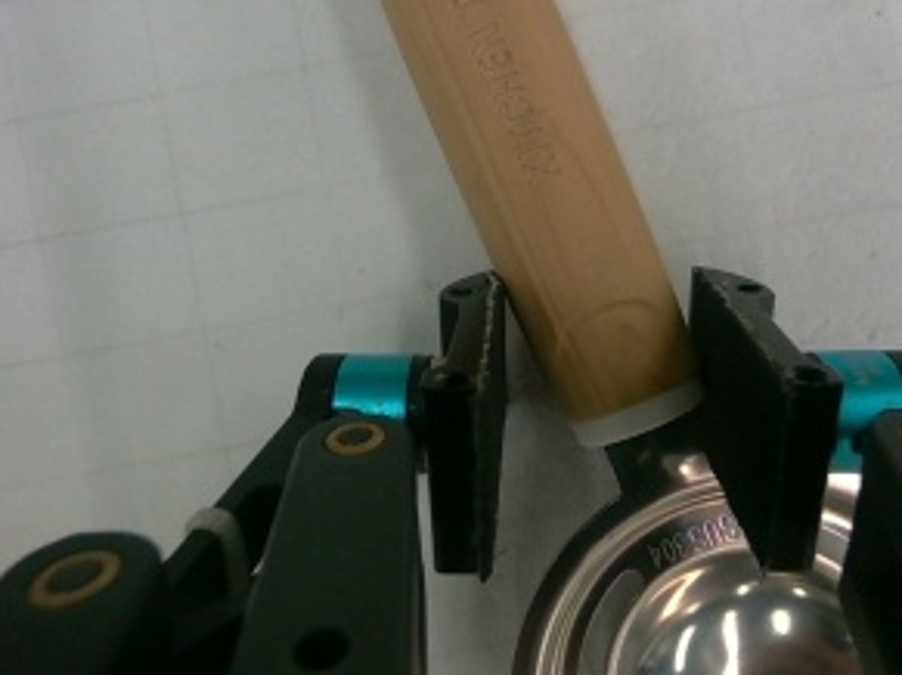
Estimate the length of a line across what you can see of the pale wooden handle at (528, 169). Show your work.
True size: about 1.9 cm
Endpoints: (466, 196), (609, 136)
Size in pixels = sqrt((609 - 466)^2 + (196 - 136)^2) = 155 px
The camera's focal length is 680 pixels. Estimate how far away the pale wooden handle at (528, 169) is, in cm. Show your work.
Distance from the camera = focal length * true size / size in pixels = 680 * 1.9 / 155 = 8.3 cm
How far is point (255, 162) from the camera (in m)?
0.108
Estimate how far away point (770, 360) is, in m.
0.068
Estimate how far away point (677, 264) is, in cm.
10.8
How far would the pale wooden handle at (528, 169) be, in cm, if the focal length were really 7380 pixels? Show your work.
Distance from the camera = focal length * true size / size in pixels = 7380 * 1.9 / 155 = 90.5 cm
